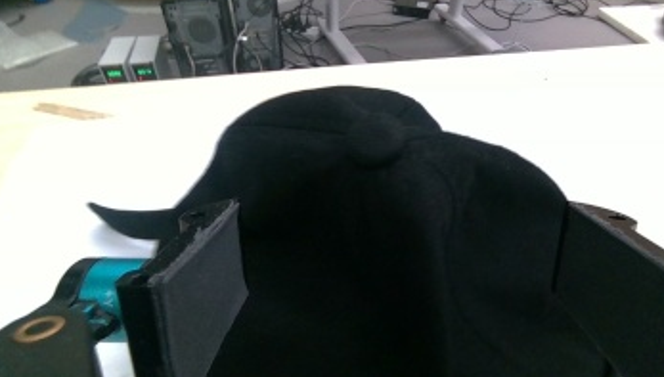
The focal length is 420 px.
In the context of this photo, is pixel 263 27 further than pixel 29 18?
No

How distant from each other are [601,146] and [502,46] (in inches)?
72.12

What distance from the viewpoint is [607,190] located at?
25.0 cm

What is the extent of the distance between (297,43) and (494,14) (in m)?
1.078

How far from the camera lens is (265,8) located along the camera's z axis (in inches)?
60.50

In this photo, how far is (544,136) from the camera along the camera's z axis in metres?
0.290

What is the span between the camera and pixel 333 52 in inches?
71.58

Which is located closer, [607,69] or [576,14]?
[607,69]

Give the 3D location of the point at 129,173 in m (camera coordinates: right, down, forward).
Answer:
(-0.127, -0.009, 0.270)

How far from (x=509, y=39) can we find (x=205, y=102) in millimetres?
1983

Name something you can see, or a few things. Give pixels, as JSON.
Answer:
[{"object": "black cap", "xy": [385, 263]}]

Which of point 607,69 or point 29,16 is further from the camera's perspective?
point 29,16

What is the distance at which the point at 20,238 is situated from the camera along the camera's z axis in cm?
23.3

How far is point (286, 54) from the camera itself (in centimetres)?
181.8

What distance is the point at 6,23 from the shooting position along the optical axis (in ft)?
6.652

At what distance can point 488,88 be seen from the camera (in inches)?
13.29

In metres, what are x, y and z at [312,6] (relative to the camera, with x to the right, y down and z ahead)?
(-0.093, -0.911, 2.127)

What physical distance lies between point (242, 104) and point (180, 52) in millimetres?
1209
